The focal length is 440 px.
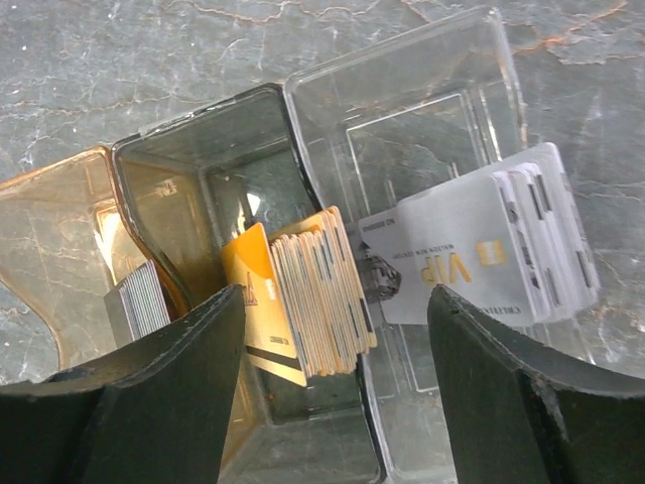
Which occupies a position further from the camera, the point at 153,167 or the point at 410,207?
the point at 153,167

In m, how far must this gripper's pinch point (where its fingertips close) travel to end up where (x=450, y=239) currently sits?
0.059

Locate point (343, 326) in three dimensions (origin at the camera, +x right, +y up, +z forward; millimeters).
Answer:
(8, -33, 169)

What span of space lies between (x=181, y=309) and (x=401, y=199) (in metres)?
0.119

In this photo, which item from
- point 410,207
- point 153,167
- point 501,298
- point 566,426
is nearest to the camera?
point 566,426

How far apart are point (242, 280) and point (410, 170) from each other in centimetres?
10.0

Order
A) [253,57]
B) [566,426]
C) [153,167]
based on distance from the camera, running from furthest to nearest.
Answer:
[253,57]
[153,167]
[566,426]

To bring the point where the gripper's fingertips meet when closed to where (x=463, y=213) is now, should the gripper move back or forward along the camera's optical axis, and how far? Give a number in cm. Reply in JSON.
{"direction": "forward", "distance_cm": 1.9}

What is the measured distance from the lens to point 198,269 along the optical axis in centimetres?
22.5

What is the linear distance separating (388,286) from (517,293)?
75 millimetres

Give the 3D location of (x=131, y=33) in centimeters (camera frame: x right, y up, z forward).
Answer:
(-11.1, 12.1, 25.7)

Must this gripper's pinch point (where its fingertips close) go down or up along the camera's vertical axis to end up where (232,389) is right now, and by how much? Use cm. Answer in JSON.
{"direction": "down", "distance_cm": 2.6}

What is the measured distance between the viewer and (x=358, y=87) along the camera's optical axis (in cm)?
22.4

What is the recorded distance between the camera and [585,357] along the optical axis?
0.202 m

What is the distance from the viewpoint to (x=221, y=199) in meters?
0.248

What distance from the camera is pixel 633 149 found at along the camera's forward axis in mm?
192

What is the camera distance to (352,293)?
6.65 inches

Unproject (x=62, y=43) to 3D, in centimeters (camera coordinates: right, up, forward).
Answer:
(-15.8, 12.1, 27.0)

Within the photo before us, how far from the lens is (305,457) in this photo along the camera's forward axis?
243 mm

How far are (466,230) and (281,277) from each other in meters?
0.075

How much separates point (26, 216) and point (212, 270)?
0.142m

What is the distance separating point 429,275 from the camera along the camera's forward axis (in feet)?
0.640

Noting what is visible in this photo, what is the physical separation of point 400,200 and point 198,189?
11.4cm

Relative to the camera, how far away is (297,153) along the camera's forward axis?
6.73 inches

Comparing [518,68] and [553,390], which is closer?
[553,390]

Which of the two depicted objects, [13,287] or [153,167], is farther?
[13,287]

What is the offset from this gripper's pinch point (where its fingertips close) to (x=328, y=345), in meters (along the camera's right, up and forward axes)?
(-0.002, -0.023, 0.021)
